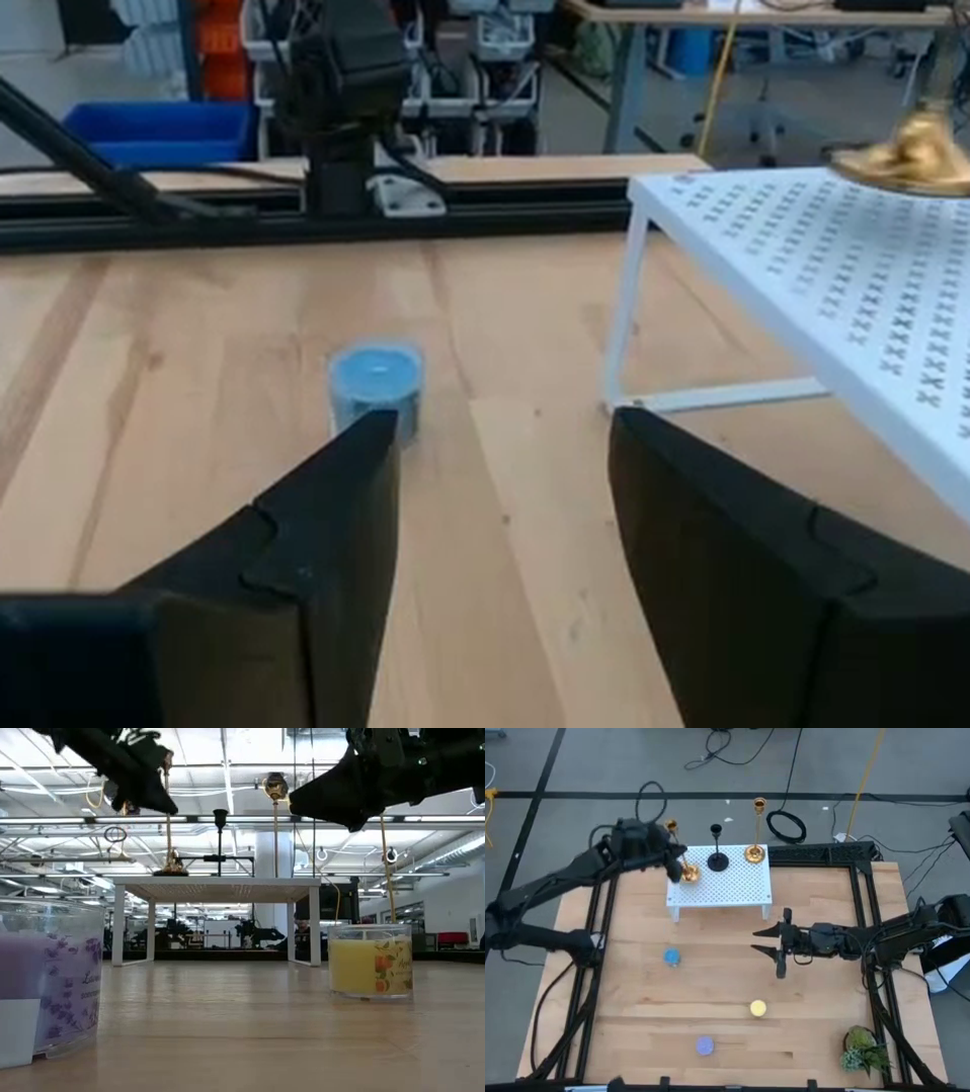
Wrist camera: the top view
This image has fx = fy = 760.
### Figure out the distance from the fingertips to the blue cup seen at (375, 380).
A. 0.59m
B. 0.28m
B

